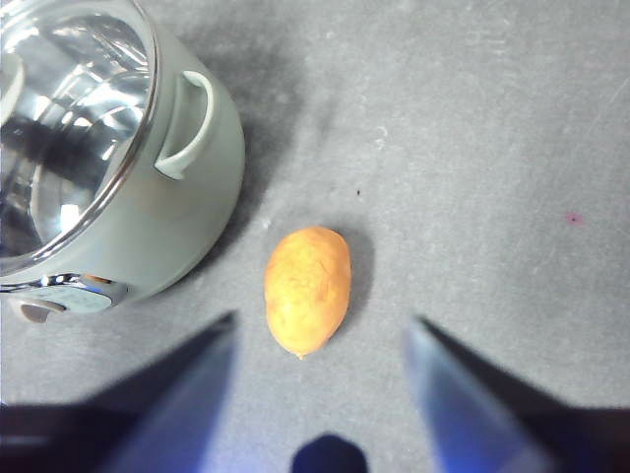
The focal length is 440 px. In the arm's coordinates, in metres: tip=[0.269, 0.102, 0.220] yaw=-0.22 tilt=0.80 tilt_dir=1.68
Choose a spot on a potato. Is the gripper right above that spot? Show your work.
Potato: at (307, 290)
Going straight down, the gripper lands at: (410, 374)
Gap right in the picture ≈ -0.059 m
Gap up in the picture ≈ 0.050 m
Picture right, in the arm's axes = (cos(yaw), sin(yaw)) = (cos(-0.22), sin(-0.22)) = (0.976, -0.218)
Picture up, in the arm's axes = (-sin(yaw), cos(yaw)) = (0.218, 0.976)
Move = gap right × picture right + gap up × picture up = -0.059 × (0.976, -0.218) + 0.050 × (0.218, 0.976) = (-0.047, 0.062) m
Target = tip + move = (0.269, 0.102) + (-0.047, 0.062) = (0.222, 0.164) m
Length of the move = √((-0.047)² + 0.062²) = 0.078 m
Lined up (within 0.02 m)? 0.078 ≥ 0.02, so no
